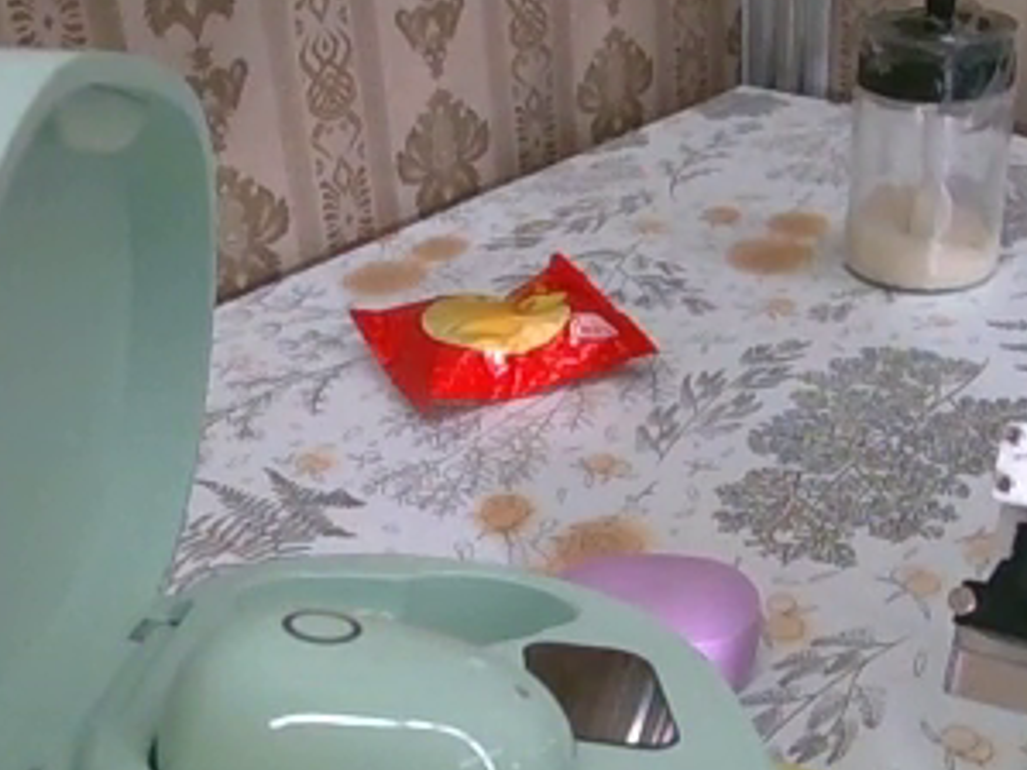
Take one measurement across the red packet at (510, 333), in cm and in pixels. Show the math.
Actual size ≈ 9.8 cm
Opposite edges: (384, 368), (613, 305)
Size in the image = √((613 − 384)² + (368 − 305)²) = 238 px
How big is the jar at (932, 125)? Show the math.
Actual size ≈ 11.4 cm
Opposite edges: (923, 291), (938, 24)
Size in the image = √((938 − 923)² + (291 − 24)²) = 267 px
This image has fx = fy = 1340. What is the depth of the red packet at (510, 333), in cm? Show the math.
Distance = focal length × actual size / size in the image = 1340 × 9.8 / 238 = 55.2 cm
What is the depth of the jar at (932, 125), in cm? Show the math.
Distance = focal length × actual size / size in the image = 1340 × 11.4 / 267 = 57.2 cm
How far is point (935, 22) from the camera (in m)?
0.543
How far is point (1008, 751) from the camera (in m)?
0.344
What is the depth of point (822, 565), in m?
0.420
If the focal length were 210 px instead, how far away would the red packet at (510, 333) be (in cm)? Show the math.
Distance = focal length × actual size / size in the image = 210 × 9.8 / 238 = 8.6 cm
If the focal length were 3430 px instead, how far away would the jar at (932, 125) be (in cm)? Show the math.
Distance = focal length × actual size / size in the image = 3430 × 11.4 / 267 = 146.4 cm
